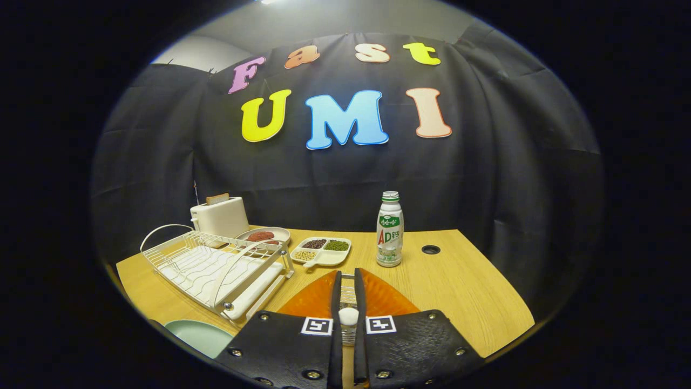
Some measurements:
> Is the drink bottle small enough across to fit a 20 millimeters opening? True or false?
false
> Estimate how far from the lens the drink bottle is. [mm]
Maybe 369 millimeters.
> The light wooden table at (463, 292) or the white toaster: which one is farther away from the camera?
I'd go with the white toaster.
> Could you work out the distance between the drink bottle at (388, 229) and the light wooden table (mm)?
I get 226 millimeters.
